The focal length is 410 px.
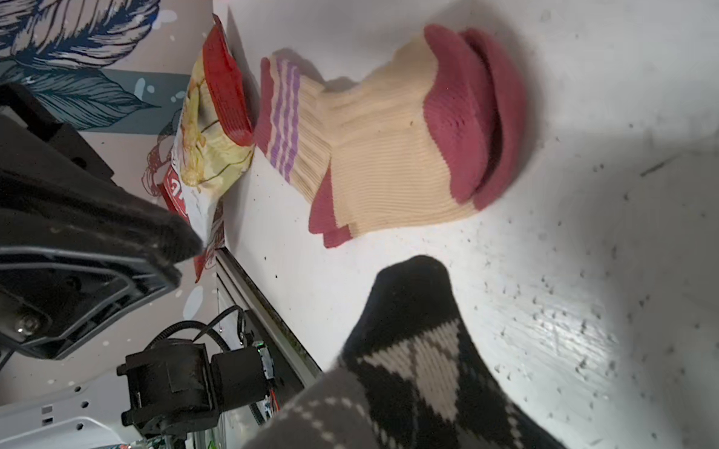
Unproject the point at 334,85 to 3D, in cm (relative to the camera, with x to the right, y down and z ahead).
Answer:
(-1.8, -9.2, 30.1)

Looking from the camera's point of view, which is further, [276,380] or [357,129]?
[276,380]

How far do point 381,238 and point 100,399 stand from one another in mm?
323

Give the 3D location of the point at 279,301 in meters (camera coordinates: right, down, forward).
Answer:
(-0.088, 0.082, 0.450)

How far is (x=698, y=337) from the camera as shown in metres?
0.114

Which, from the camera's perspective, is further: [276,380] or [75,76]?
[75,76]

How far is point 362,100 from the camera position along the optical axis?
9.69 inches

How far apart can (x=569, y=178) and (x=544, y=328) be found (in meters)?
0.056

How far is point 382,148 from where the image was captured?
234 mm

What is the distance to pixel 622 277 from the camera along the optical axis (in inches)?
5.21

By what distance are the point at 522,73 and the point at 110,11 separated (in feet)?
2.088

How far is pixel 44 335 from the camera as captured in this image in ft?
0.461

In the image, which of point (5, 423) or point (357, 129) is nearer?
point (357, 129)

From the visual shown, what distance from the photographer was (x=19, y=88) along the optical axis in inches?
6.40

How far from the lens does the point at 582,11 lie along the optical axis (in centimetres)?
14.0

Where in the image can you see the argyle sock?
(419,440)

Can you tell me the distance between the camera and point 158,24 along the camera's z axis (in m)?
0.631
